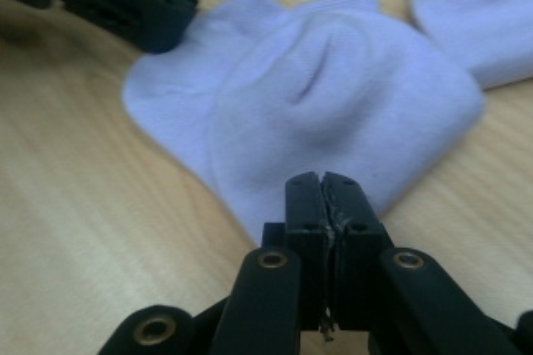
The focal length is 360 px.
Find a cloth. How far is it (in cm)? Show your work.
Position in the image: (302, 89)
Edges: (211, 187), (382, 17)
Size in the image = sqrt((382 - 211)^2 + (187 - 17)^2) = 241 px
Physical size: about 8.0 cm
Depth = focal length * physical size / size in the image = 360 * 8.0 / 241 = 12.0 cm
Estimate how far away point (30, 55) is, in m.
0.154
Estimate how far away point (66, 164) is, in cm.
13.1
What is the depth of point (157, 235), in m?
0.118
